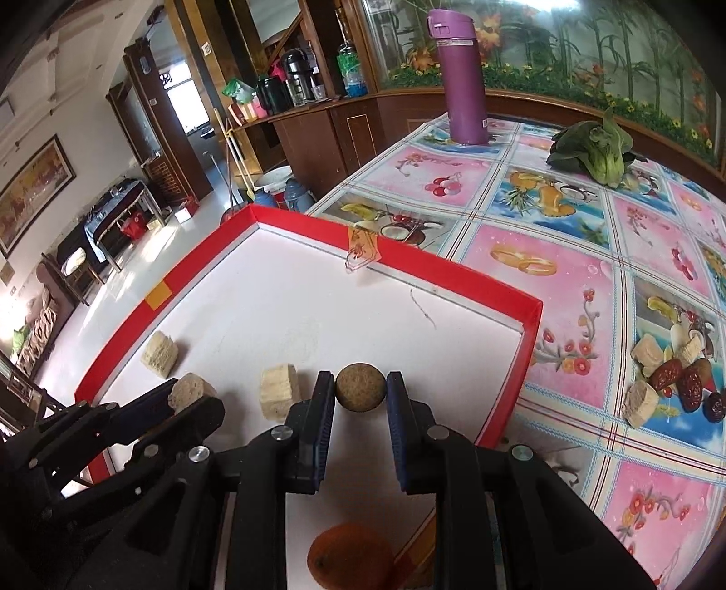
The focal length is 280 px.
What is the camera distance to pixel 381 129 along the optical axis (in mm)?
1183

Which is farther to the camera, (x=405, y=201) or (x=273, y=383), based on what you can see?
(x=405, y=201)

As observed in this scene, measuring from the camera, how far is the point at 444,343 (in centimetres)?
15.0

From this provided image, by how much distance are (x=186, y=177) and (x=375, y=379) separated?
3633 millimetres

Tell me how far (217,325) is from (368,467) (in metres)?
0.145

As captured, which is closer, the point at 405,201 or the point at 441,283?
the point at 441,283

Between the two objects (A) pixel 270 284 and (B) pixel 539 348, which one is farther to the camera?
(A) pixel 270 284

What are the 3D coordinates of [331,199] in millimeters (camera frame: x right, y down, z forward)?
(-30, -110, 273)

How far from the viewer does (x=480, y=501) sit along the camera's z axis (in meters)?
0.049

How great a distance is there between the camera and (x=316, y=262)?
0.210 metres

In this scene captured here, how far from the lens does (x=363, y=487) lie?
109 mm

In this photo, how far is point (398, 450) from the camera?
7.8cm

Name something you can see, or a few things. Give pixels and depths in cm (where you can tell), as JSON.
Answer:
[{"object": "purple cylindrical flask", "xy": [461, 76], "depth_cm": 26.9}, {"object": "green leafy vegetable", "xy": [595, 151]}, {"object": "orange citrus fruit", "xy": [349, 556]}, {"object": "round brown ball", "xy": [360, 387], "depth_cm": 11.4}]

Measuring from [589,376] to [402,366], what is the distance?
0.112 m

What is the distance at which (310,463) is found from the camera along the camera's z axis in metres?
0.069

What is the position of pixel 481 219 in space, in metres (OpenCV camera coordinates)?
(0.106, -0.076, 0.219)

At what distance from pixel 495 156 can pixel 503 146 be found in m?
0.049

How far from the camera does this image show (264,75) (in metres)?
1.303
